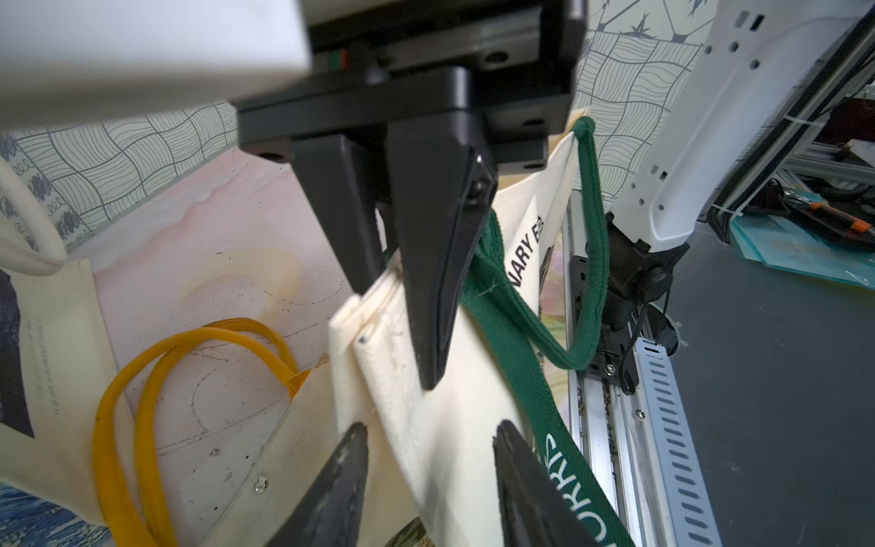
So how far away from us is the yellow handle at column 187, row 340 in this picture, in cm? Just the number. 33.8
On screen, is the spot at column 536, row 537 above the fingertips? no
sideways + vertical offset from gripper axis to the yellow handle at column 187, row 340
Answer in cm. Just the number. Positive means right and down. [-26.9, 13.3]
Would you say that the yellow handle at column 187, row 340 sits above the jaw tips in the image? yes
